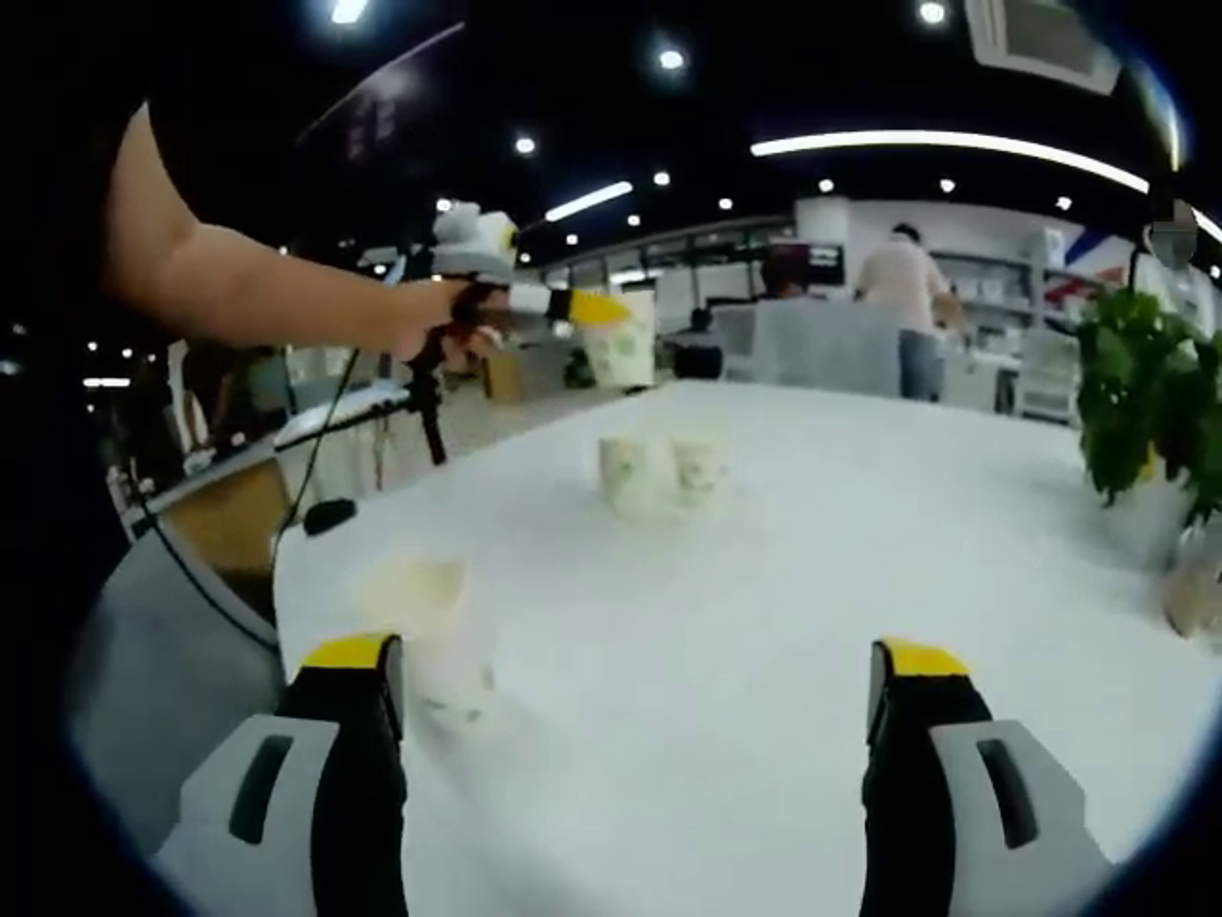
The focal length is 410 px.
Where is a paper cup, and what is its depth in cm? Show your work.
Position in the image: (621, 348)
Opposite edges: (583, 339), (653, 339)
Size in the image = 653 − 583 = 70 px
Actual size ≈ 6.2 cm
Distance = focal length × actual size ÷ size in the image = 410 × 6.2 ÷ 70 = 36.3 cm
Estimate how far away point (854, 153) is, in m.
2.883
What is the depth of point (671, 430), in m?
0.762
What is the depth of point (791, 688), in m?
0.211
